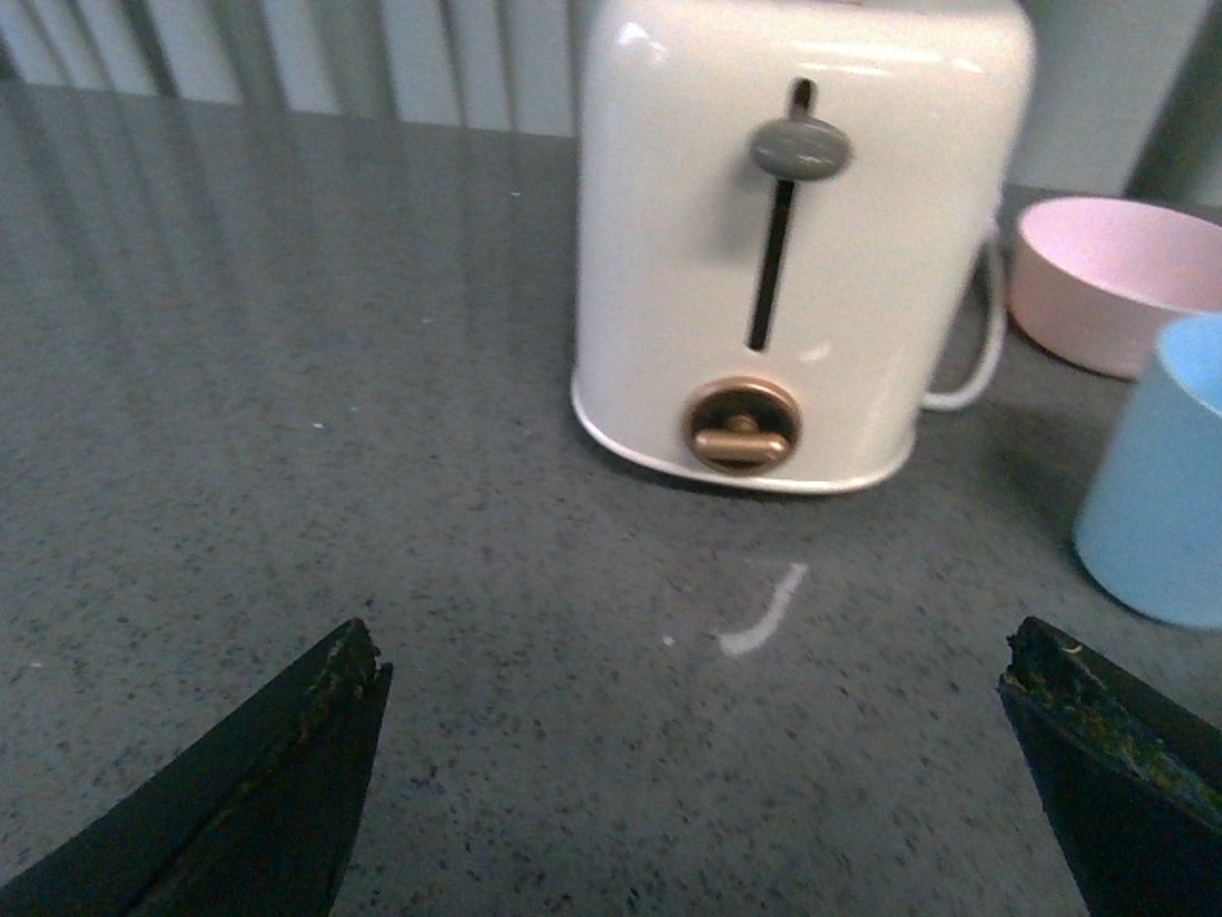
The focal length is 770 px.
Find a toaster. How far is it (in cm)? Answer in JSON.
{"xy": [795, 157], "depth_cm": 17.5}
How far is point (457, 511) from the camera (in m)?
0.277
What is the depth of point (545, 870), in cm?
18.5
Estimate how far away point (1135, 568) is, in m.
0.245
